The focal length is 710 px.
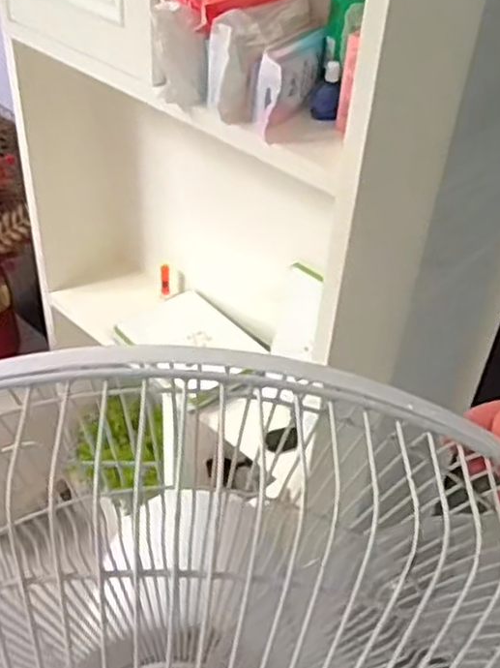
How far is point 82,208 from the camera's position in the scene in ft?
3.756

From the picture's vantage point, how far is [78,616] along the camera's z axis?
0.386 meters

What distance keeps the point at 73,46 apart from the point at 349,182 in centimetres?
42.3

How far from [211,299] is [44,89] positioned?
0.403 metres

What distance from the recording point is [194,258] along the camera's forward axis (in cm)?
116.4

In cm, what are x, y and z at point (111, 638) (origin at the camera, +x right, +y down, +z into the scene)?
(-7.0, 15.4, 37.5)

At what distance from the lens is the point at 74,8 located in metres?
0.813

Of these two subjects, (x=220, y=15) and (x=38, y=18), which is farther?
(x=38, y=18)

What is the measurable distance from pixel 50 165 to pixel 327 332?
1.840 ft

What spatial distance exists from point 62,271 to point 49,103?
0.282 m

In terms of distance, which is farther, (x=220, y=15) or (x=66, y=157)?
(x=66, y=157)

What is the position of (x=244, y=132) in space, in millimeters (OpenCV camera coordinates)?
(-6, -205, 714)

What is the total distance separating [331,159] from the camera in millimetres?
667

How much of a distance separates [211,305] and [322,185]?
50.9 cm

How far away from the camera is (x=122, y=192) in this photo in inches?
45.56

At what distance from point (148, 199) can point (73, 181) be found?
0.400ft

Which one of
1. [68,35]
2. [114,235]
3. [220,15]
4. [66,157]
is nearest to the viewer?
[220,15]

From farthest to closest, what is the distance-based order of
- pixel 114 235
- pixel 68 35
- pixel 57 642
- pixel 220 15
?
pixel 114 235, pixel 68 35, pixel 220 15, pixel 57 642

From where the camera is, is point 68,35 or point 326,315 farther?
point 68,35

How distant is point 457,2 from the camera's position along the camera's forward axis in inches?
26.04

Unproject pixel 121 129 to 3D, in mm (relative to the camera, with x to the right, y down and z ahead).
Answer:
(-198, -315, 1089)

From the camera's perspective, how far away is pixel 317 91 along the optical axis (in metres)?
0.735

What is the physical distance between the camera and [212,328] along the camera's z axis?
3.642 feet
